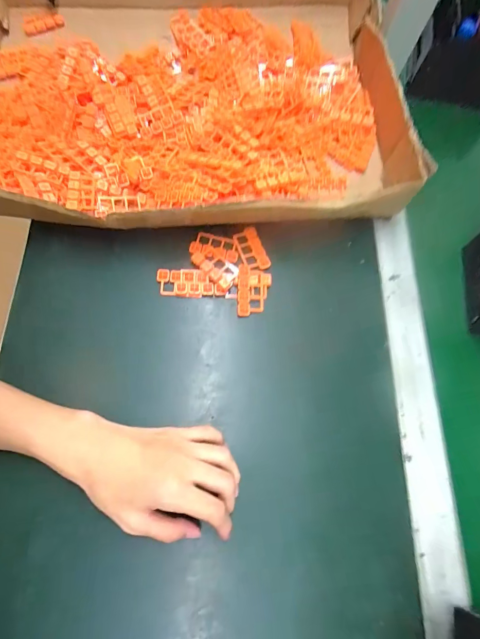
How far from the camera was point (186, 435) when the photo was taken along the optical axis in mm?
282

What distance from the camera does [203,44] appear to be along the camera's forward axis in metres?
0.50

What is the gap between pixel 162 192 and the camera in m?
0.39

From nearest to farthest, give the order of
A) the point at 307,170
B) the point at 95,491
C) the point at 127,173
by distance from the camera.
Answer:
the point at 95,491
the point at 127,173
the point at 307,170

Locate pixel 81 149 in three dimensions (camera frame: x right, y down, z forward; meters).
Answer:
(-0.181, -0.189, 0.388)

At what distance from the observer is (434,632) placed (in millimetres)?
259

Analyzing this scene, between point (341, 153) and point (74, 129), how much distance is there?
32.0cm

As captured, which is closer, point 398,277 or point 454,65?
point 398,277

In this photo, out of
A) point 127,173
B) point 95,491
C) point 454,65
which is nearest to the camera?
point 95,491

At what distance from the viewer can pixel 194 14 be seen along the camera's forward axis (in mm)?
532

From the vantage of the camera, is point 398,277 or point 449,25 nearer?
point 398,277

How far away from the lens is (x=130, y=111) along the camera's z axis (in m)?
0.42

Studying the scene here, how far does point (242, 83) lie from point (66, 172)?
0.852 ft

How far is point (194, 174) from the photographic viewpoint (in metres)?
0.40

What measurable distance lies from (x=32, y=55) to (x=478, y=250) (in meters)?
0.59

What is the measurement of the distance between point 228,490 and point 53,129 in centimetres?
43.1

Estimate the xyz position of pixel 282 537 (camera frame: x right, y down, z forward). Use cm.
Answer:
(5.0, 26.7, 38.5)

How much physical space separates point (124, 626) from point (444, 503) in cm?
40.3

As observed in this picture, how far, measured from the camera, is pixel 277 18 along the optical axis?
55.0cm

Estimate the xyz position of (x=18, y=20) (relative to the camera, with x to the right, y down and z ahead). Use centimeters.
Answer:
(-28.3, -37.3, 44.5)

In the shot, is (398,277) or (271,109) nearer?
(398,277)

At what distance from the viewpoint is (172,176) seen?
39.2cm

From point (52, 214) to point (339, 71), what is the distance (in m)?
0.41
